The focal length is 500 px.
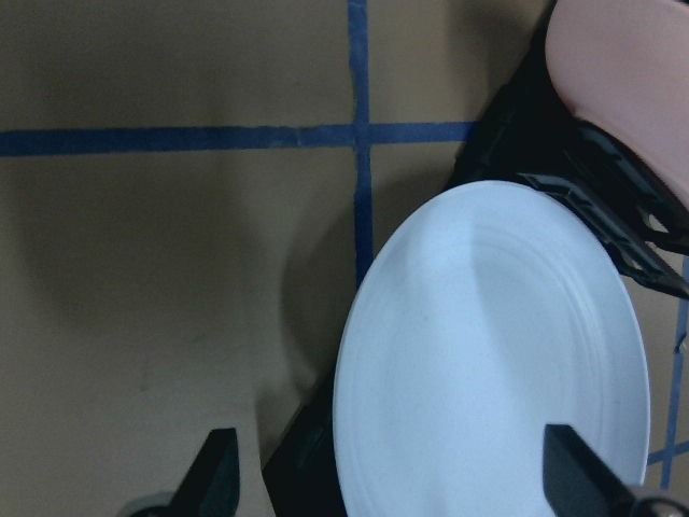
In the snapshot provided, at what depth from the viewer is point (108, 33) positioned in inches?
7.63

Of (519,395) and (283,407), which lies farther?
(519,395)

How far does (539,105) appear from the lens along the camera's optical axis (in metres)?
0.257

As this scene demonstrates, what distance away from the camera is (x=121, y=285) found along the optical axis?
21.3 cm

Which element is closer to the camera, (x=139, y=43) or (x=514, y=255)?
(x=139, y=43)

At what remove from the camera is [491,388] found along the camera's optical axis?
0.270 m

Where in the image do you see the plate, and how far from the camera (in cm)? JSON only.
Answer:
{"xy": [495, 365], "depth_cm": 26.9}

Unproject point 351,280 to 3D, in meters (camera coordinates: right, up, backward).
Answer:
(-0.001, -0.012, -0.252)

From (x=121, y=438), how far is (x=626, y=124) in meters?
0.253

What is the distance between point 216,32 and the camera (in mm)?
208

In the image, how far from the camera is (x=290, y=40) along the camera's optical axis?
0.219m

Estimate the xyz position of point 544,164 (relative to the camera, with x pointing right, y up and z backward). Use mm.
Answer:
(98, 48, -258)

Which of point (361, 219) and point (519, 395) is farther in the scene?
point (519, 395)

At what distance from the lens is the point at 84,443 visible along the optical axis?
22.0 centimetres

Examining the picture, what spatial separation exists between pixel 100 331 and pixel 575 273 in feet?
0.757

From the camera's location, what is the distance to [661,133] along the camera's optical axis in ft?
0.619

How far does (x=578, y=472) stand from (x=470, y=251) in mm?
142

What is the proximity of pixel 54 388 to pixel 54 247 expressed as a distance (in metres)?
0.060
